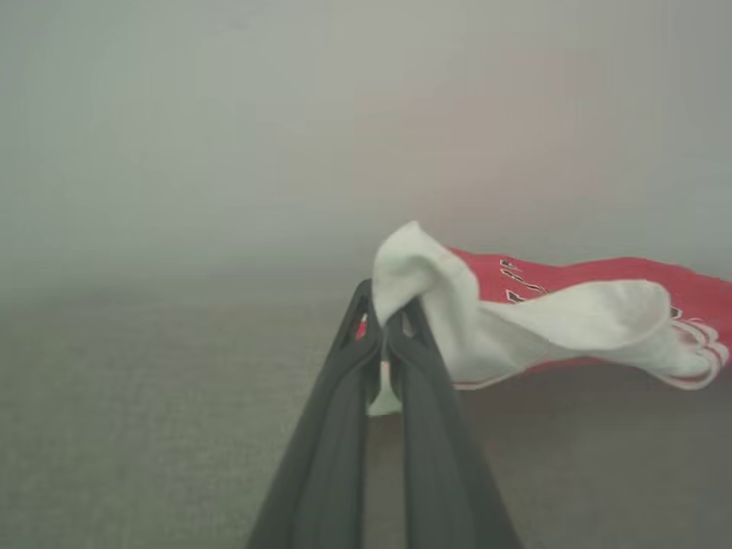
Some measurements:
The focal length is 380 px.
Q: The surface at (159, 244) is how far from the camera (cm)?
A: 43.4 centimetres from the camera.
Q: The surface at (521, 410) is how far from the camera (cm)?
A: 24.3 centimetres from the camera.
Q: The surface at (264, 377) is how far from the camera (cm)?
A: 26.0 centimetres from the camera.
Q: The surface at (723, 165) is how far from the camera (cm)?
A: 39.3 centimetres from the camera.
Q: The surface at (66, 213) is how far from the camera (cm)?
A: 40.9 centimetres from the camera.
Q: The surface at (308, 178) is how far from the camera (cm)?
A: 38.9 centimetres from the camera.
